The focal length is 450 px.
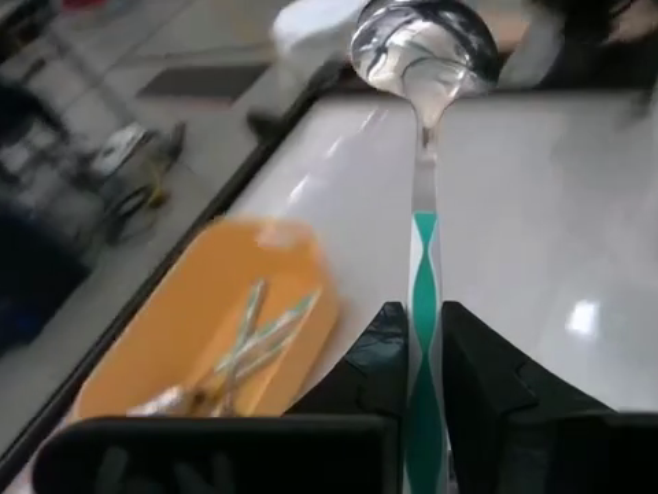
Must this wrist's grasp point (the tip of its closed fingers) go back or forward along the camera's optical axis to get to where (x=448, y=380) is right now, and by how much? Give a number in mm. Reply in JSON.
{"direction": "back", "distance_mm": 28}

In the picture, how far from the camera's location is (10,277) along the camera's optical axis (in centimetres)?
214.3

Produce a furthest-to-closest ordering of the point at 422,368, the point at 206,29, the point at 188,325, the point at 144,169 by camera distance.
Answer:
the point at 206,29, the point at 144,169, the point at 188,325, the point at 422,368

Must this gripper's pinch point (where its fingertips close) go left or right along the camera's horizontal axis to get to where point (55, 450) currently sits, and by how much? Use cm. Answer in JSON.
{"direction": "left", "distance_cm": 4.3}

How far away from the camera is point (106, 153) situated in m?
2.941

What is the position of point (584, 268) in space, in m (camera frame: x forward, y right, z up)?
(0.323, 0.196, -0.016)

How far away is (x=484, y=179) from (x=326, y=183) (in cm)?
18.8

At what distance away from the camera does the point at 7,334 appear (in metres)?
2.160

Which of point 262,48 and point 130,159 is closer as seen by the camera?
point 130,159

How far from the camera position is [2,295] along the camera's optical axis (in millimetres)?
2125

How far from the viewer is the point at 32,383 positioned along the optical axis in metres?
2.047

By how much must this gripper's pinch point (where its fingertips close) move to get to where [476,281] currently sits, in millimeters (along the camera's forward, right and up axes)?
(252, 102, -9)

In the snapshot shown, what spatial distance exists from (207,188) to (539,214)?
229.1 centimetres

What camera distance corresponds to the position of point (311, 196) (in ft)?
1.734

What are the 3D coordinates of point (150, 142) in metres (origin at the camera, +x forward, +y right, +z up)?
(3.029, -1.164, 0.687)

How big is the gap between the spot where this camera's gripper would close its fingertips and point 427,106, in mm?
65

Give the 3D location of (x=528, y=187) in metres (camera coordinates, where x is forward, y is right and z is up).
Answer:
(0.394, 0.184, 0.055)

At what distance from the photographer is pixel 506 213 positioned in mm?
387

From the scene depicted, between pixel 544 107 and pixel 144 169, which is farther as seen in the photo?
pixel 144 169

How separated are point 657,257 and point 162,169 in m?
2.853

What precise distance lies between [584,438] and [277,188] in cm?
54.6

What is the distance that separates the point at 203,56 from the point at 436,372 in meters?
4.168

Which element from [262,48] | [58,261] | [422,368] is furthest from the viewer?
[262,48]

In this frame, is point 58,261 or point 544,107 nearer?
point 544,107

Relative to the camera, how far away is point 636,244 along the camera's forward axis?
313 mm

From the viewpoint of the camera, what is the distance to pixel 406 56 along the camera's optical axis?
0.437 ft

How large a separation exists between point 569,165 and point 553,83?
122 millimetres
